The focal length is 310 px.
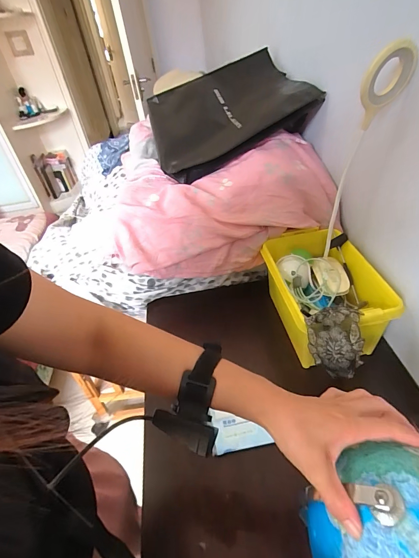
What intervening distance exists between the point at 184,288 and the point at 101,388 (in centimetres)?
65.6

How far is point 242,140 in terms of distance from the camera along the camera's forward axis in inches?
30.79

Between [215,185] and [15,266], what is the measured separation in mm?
554

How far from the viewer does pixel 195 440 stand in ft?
1.13

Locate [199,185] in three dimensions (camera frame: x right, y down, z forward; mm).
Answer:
(-25, -230, 753)

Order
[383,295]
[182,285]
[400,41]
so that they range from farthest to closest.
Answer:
1. [182,285]
2. [383,295]
3. [400,41]

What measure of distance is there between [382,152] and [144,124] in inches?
29.10

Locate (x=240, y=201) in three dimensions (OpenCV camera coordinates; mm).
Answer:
(72, -183, 717)

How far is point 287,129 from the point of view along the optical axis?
2.876 ft

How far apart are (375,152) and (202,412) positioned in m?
0.59

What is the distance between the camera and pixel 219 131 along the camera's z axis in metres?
0.86

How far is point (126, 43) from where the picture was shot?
1864 millimetres

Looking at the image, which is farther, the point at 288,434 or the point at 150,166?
the point at 150,166

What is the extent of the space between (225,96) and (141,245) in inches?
20.90

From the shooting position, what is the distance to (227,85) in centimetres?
89.2

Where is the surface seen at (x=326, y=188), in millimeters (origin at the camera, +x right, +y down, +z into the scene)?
(292, -227, 760)

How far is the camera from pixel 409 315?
660 mm

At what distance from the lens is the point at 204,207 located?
0.71 metres

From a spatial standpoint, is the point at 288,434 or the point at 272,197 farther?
the point at 272,197

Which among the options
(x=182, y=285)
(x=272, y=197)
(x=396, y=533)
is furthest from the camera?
(x=182, y=285)

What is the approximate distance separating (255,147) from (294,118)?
11.9cm

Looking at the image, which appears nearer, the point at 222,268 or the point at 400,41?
the point at 400,41

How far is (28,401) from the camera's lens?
0.22 meters
